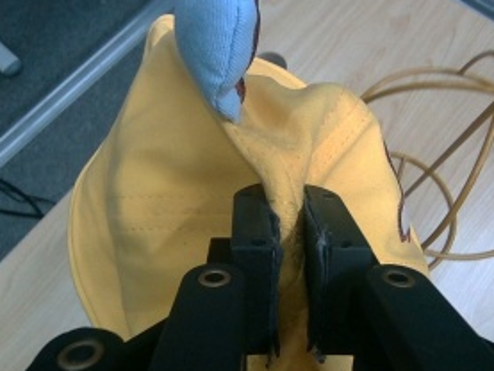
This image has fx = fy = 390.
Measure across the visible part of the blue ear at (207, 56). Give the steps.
True size ≈ 1.8 cm
Endpoints: (182, 56), (252, 56)
Size in the image = 252 - 182 = 70 px
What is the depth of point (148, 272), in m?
0.14
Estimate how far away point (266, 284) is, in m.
0.08
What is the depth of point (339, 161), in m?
0.14
